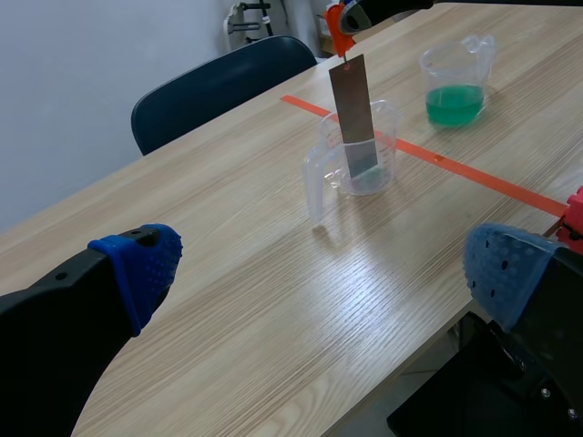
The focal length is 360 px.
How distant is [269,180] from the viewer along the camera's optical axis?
1.711 feet

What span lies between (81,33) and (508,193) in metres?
1.157

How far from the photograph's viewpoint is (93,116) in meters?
0.970

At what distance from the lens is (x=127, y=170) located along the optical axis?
659mm

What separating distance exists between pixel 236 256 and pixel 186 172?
0.240 meters

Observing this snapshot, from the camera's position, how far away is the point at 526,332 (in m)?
0.087

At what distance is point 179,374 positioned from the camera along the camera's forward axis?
33.3 centimetres

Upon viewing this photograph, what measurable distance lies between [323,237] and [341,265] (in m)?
0.049

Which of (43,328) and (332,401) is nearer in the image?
(43,328)

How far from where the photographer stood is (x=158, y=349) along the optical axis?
359mm

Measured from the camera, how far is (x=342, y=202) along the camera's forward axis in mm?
447

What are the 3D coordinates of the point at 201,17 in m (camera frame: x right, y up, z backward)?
(-0.458, 1.035, -1.759)

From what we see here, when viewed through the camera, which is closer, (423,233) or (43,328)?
(43,328)

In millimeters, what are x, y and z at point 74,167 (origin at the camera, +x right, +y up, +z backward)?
(-540, 145, -871)

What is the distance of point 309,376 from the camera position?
30.2 centimetres

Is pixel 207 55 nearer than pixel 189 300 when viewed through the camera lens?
No

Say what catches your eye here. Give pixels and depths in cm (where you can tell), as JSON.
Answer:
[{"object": "strip", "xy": [353, 115], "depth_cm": 39.1}, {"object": "green beaker", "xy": [455, 78]}, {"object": "dark blue chair", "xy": [219, 86], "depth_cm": 75.8}]

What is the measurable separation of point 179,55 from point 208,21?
0.423 metres
